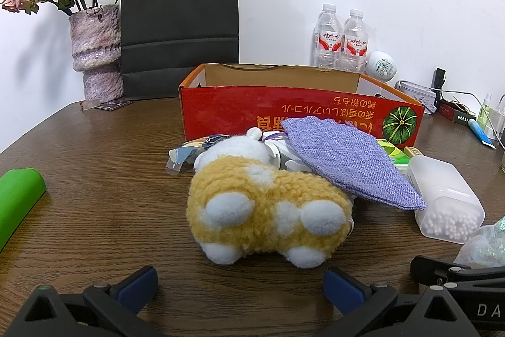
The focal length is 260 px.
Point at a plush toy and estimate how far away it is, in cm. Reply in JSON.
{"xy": [245, 207], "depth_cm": 13.8}
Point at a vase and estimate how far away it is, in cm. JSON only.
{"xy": [94, 27], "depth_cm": 39.8}
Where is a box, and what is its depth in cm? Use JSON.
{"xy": [222, 98], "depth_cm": 28.1}
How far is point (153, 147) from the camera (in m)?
0.311
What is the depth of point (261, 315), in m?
0.141
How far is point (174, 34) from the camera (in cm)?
43.6
